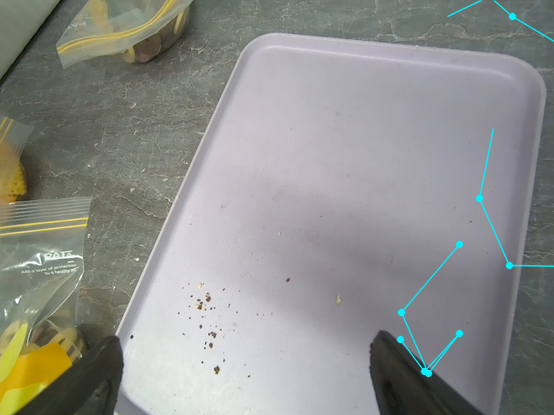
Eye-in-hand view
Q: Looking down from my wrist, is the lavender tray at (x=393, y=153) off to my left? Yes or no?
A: no
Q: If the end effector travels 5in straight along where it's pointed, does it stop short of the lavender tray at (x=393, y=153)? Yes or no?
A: yes
